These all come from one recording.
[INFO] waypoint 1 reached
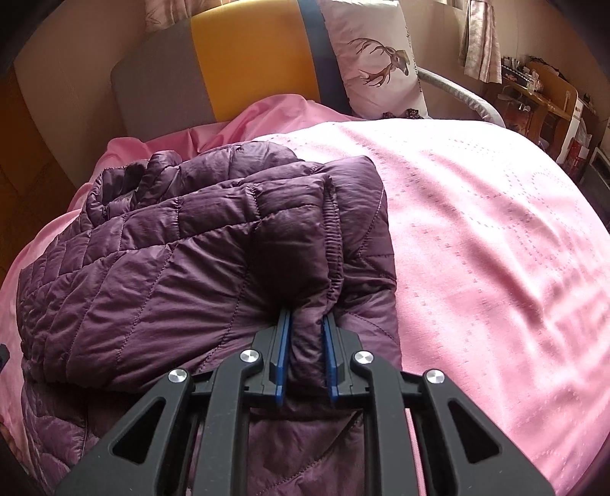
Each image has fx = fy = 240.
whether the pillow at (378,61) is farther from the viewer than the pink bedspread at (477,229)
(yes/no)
Yes.
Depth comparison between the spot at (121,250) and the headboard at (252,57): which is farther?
The headboard at (252,57).
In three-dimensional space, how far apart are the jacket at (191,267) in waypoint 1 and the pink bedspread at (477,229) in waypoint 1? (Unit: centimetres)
Approximately 21.6 cm.
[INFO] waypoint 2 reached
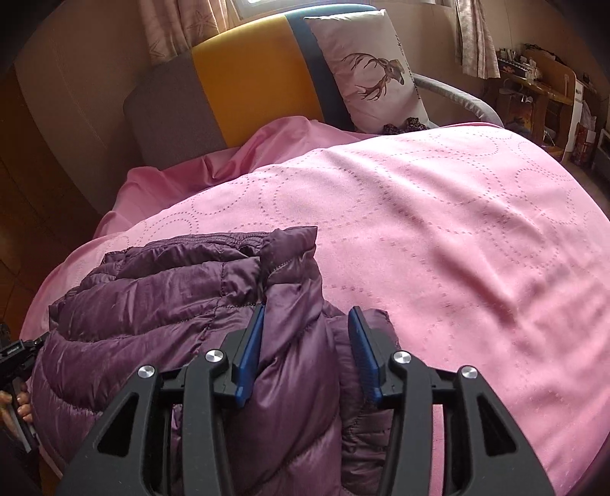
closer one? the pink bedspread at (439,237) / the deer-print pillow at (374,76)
The pink bedspread.
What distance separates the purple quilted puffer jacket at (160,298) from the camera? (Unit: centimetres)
Approximately 15.8 cm.
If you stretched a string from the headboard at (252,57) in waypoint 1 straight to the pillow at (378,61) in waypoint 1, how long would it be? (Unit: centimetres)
Approximately 41.6 cm.
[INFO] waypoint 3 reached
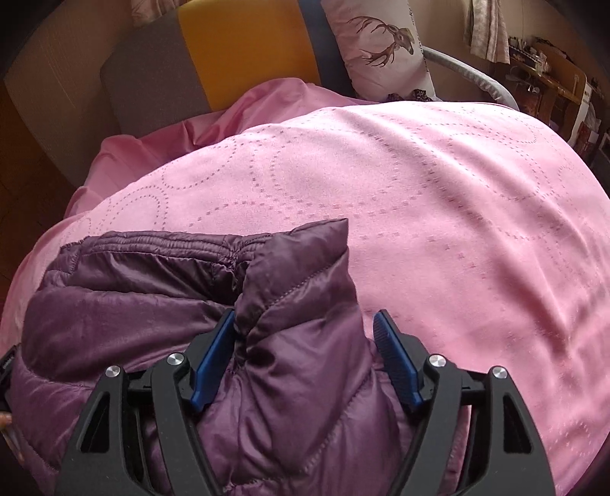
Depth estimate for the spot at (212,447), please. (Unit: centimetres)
Approximately 6.2 cm.
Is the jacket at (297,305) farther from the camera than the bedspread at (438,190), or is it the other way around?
The bedspread.
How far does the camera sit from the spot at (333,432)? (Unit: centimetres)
Approximately 7.3 cm.
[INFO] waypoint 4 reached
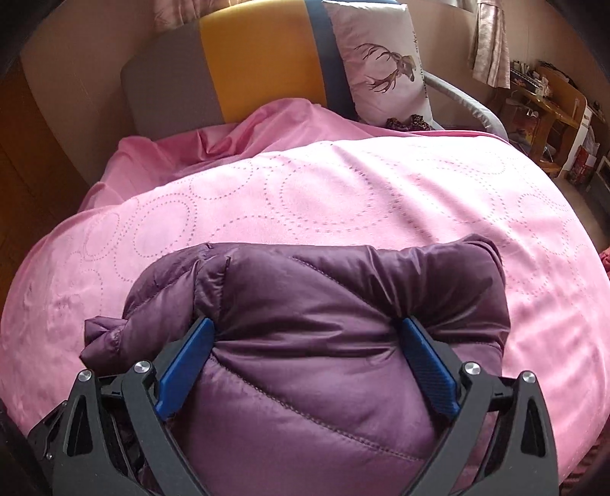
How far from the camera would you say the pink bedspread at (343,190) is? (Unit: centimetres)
Approximately 24.5 cm.
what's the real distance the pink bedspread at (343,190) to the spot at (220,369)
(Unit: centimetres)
Approximately 20.8 cm.
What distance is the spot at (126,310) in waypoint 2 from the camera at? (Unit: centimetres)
Approximately 15.2 cm.
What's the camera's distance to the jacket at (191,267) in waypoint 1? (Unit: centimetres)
Approximately 12.3 cm.
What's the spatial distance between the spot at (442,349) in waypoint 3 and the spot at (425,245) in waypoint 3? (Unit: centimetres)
Approximately 6.4 cm.
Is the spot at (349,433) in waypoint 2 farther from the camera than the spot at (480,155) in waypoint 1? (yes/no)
No.
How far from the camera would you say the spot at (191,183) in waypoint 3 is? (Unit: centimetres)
Approximately 20.3 cm.
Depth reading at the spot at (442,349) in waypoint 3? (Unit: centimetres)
Approximately 10.4 cm.
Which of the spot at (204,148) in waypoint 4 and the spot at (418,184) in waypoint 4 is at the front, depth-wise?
The spot at (418,184) in waypoint 4.
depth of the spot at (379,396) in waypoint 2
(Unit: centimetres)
Approximately 6.4 cm.
